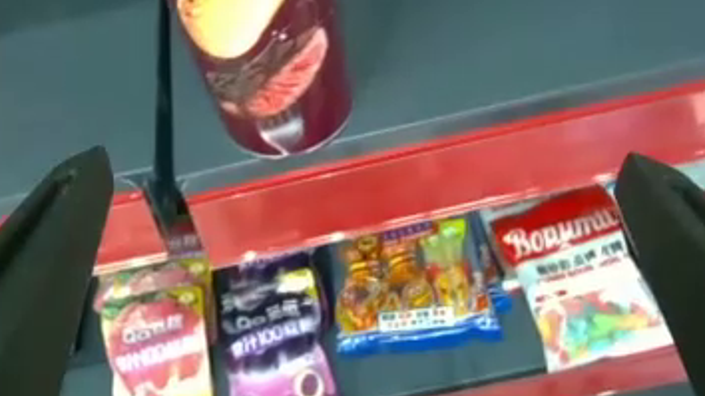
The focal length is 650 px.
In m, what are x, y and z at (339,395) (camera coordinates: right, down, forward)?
(-0.013, 0.192, 0.636)

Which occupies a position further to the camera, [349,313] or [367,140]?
[349,313]

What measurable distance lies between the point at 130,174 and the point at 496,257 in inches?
17.70

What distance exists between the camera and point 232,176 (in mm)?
297

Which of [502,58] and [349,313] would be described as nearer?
[502,58]

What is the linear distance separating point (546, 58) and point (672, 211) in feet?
0.709

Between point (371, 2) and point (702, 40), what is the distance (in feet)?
0.518

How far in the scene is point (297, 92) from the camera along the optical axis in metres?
0.262

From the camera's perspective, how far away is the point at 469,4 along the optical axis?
0.341 metres

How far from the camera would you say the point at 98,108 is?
13.32 inches

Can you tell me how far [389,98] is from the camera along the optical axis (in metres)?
0.309

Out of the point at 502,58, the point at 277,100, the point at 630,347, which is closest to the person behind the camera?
the point at 277,100

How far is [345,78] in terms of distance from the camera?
0.947ft

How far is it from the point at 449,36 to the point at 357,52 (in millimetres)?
46

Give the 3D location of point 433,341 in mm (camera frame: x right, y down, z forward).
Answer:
(77, 140, 643)

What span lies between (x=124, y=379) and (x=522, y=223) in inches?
16.96

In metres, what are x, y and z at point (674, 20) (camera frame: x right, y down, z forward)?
(0.148, -0.081, 0.313)

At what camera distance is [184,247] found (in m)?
0.316

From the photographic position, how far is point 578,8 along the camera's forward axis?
327mm

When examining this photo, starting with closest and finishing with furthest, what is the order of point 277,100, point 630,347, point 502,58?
point 277,100 → point 502,58 → point 630,347

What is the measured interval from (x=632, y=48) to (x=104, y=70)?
26.7cm

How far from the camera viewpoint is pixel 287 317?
0.673m

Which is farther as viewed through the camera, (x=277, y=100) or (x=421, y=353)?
(x=421, y=353)
